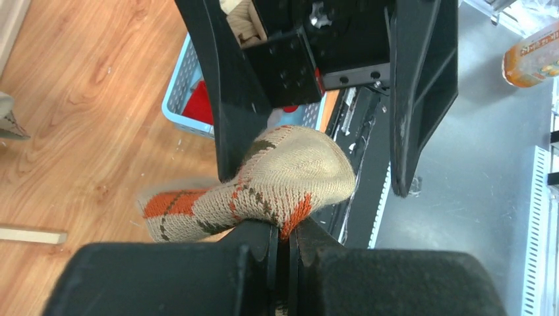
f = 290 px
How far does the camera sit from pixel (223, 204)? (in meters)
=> 0.105 meters
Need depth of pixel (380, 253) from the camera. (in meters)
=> 0.034 meters
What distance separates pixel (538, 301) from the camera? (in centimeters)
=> 55.5 centimeters
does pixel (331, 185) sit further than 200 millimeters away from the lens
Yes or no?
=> no
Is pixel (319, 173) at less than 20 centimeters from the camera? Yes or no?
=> yes
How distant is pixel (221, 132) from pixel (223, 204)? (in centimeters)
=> 6.4 centimeters
